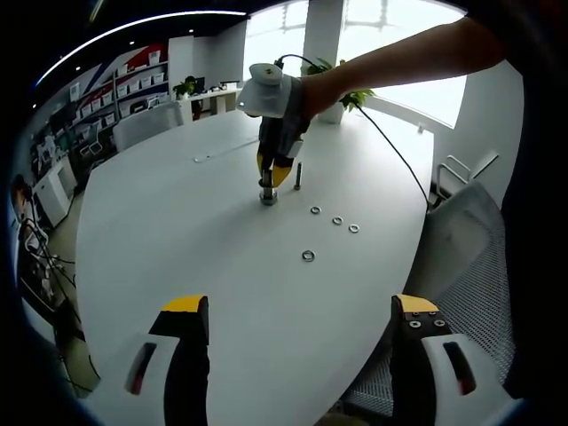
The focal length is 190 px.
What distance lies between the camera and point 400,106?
1.785 m

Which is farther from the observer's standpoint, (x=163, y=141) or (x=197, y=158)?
(x=163, y=141)

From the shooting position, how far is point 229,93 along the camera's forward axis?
2.461 m

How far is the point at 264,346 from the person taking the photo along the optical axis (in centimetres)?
17.3

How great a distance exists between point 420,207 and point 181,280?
1.695 ft

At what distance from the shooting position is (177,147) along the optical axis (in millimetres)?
571

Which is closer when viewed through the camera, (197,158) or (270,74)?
(270,74)

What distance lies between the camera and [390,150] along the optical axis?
67.6 centimetres

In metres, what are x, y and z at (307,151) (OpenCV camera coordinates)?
(0.041, -0.206, 0.562)

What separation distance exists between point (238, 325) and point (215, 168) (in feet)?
1.295

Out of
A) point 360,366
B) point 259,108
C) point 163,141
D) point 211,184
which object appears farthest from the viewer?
point 163,141

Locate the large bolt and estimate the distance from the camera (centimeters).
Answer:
(267, 193), 34.1 centimeters

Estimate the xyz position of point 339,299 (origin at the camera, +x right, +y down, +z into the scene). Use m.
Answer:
(0.059, 0.107, 0.224)

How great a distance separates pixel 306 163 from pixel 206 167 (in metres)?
0.273

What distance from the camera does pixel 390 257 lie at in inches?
10.93

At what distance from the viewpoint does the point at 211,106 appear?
2445 millimetres

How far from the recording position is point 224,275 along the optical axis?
0.777 ft

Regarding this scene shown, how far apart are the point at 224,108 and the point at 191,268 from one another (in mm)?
3059
